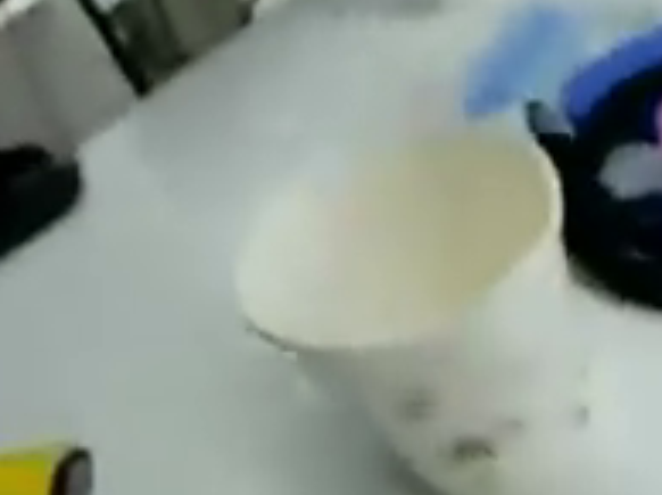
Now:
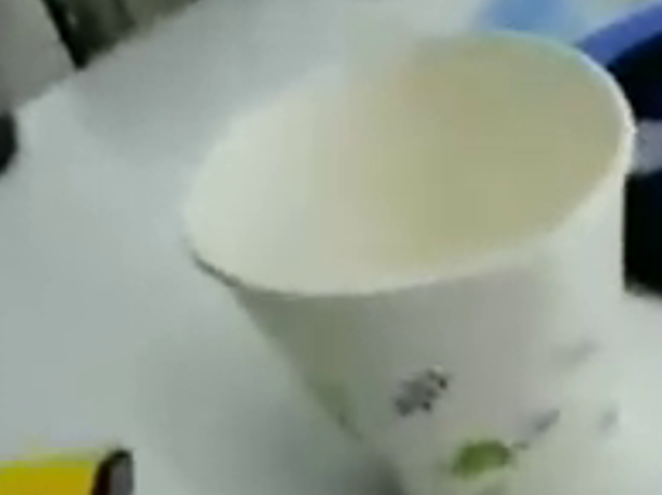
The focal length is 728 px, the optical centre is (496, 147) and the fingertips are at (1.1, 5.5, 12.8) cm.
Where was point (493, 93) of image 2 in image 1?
[459, 176]
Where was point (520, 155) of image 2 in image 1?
[479, 224]
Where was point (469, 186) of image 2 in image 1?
[442, 251]
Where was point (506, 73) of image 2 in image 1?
[470, 158]
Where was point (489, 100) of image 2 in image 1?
[456, 181]
